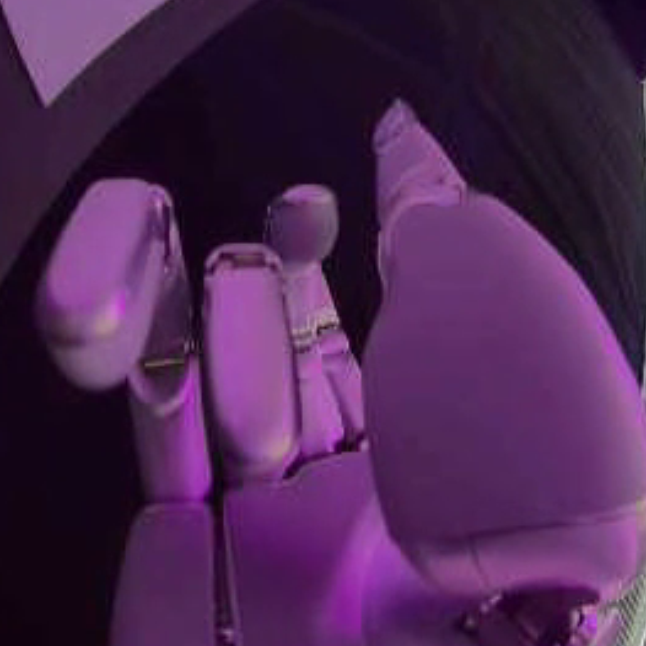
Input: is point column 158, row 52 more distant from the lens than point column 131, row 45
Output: Yep.
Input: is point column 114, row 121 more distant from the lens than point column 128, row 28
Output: Yep.
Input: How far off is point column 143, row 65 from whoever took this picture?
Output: About 22.8 cm.
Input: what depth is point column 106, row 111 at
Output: About 22.7 cm.
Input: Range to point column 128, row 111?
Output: About 24.9 cm.
